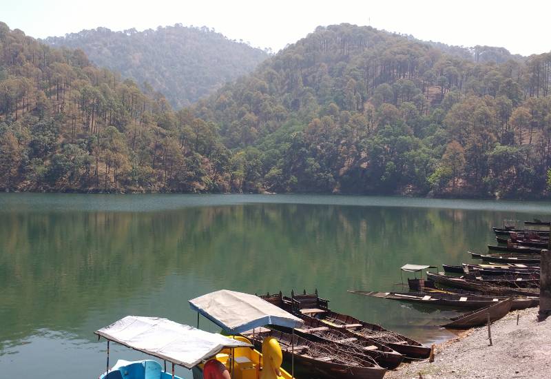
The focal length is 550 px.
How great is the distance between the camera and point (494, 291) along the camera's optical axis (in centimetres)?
2922

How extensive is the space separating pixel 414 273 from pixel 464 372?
67.0 feet

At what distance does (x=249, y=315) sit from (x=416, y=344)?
7400 millimetres

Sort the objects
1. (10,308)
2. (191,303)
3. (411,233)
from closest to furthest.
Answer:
(191,303) → (10,308) → (411,233)

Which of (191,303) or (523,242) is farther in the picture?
(523,242)

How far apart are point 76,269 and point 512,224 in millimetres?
50770

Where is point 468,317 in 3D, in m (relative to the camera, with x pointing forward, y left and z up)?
(23.70, -8.36, -5.55)

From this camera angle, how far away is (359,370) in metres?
16.4

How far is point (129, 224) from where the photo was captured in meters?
63.2

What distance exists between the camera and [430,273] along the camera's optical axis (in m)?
34.4

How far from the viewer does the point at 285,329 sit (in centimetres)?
2173

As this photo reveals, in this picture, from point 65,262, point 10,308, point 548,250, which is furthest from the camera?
point 65,262

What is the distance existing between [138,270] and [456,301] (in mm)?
21009

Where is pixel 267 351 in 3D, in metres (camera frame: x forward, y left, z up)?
(13.30, 0.19, -3.94)

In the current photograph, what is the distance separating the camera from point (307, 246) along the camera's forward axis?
166 feet

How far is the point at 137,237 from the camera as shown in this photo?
53.2 metres

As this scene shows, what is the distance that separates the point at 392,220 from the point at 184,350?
66085mm

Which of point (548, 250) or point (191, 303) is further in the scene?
point (548, 250)

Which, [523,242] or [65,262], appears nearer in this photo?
[65,262]

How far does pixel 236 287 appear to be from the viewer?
32.9 meters

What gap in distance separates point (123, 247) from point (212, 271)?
12.3m

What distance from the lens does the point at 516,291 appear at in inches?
1132

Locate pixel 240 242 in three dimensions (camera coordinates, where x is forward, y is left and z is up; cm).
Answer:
(5250, 341, -507)
